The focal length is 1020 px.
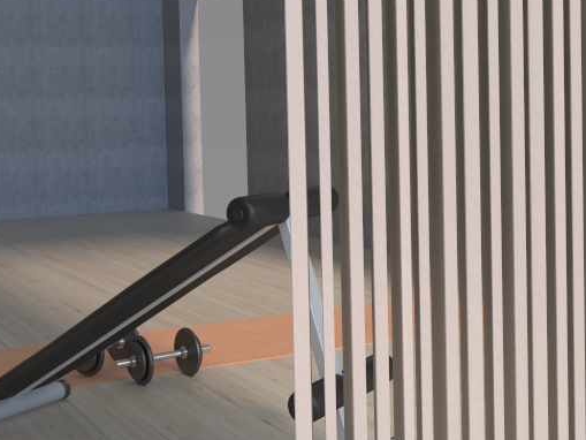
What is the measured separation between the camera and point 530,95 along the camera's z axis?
1114 mm

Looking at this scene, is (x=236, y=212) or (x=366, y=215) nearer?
(x=236, y=212)

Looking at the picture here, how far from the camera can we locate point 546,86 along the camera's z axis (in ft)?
3.78

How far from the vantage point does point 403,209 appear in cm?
104

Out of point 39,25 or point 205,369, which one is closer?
point 205,369

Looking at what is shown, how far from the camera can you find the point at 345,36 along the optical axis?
100 cm

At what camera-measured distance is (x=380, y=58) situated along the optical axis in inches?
39.9

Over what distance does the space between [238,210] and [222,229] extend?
0.12 meters

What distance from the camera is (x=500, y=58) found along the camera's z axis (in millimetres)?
1132

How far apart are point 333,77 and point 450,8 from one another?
245 inches

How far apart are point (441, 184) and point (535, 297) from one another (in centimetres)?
18

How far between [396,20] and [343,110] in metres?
0.11

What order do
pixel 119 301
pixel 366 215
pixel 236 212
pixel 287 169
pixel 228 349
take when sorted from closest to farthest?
pixel 236 212 → pixel 119 301 → pixel 228 349 → pixel 366 215 → pixel 287 169

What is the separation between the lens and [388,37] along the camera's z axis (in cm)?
107

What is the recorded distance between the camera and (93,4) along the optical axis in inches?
384

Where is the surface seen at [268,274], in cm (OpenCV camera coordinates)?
(-14, 32, 599)

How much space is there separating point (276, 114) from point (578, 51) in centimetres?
695

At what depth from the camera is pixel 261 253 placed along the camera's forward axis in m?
6.85

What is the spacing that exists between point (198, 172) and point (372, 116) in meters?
8.98

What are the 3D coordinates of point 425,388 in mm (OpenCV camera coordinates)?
(137, 174, 1076)

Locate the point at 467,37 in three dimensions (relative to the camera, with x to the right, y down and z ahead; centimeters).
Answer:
(18, -19, 107)

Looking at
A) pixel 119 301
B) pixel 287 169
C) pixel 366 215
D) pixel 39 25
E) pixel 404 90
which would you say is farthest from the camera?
pixel 39 25

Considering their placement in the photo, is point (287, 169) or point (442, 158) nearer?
point (442, 158)
